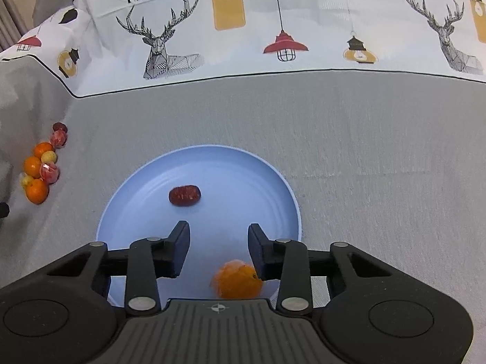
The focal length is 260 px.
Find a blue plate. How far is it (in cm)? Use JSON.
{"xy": [266, 185], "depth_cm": 25.8}
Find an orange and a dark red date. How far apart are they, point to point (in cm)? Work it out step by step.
Orange: pixel (236, 283), depth ≈ 18.0 cm
Dark red date: pixel (184, 196), depth ≈ 26.1 cm
Offset across the image ≈ 7.5 cm
Depth offset = 26.1 - 18.0 = 8.1 cm
Total distance = √(offset across the image² + depth offset²) = √(7.5² + 8.1²) = 11.0 cm
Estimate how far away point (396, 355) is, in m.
0.033
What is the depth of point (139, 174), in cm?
28.5
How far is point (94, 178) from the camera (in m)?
0.330
